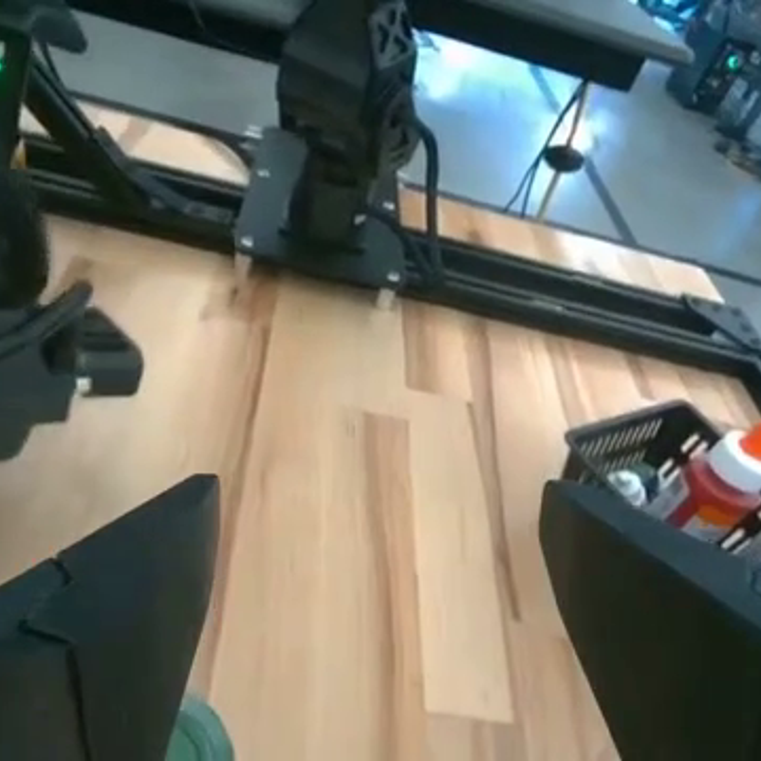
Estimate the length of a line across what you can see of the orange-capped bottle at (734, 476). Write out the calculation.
Physical size ~ 3.6 cm
Edge pixels: (709, 451), (760, 502)
Size in the image = sqrt((760 - 709)**2 + (502 - 451)**2) = 72 px
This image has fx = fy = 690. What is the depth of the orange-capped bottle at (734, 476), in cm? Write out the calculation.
Distance = focal length * physical size / size in the image = 690 * 3.6 / 72 = 34.5 cm
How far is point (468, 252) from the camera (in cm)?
55.7
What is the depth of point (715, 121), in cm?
451.8
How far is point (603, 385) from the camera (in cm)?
50.3
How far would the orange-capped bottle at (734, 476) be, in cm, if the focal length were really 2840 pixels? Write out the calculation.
Distance = focal length * physical size / size in the image = 2840 * 3.6 / 72 = 142.0 cm
